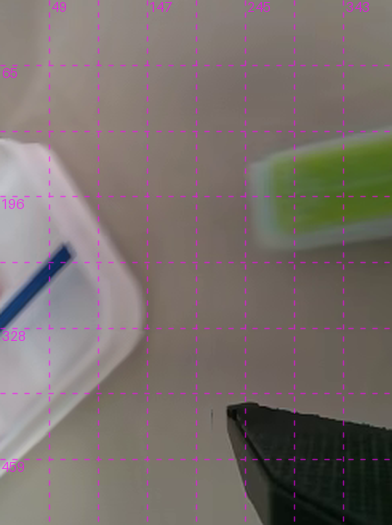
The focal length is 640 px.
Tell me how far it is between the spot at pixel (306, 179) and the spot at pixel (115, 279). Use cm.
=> Best guess: 6.9 cm.
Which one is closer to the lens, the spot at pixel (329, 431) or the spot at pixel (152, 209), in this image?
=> Pretty sure it's the spot at pixel (329, 431).
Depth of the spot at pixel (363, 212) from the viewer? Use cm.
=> I'd estimate 16.2 cm.
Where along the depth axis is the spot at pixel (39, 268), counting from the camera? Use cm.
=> It's roughly 21.6 cm from the lens.
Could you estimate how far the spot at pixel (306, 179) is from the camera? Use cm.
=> Maybe 16.9 cm.
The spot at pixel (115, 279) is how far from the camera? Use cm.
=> 20.1 cm.
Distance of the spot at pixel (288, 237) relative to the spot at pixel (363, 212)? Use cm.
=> roughly 2.2 cm
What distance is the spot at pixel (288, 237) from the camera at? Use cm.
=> Roughly 17.3 cm from the viewpoint.
